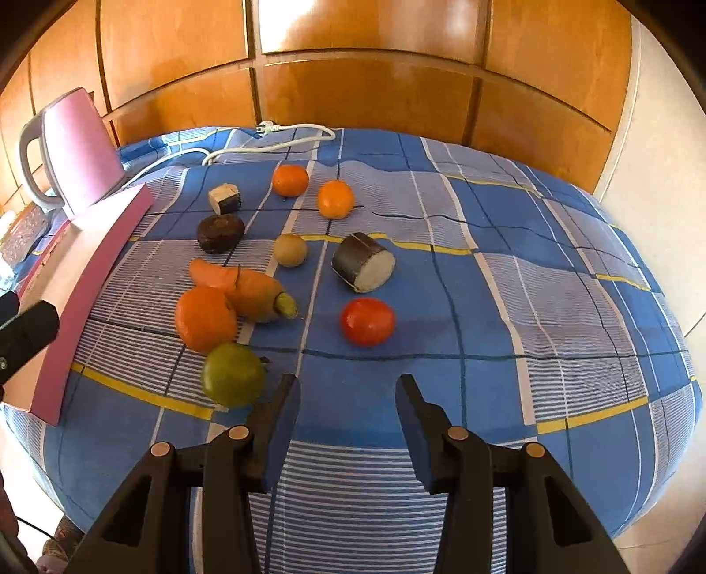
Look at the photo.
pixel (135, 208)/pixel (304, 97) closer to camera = pixel (135, 208)
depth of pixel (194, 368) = 14.5 centimeters
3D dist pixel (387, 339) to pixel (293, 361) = 5.7 centimeters
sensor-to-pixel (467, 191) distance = 28.9 centimeters
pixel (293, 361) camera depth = 15.1 centimeters
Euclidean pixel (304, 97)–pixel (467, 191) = 33.0 centimeters
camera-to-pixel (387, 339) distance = 16.0 centimeters
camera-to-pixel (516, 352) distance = 14.8 centimeters
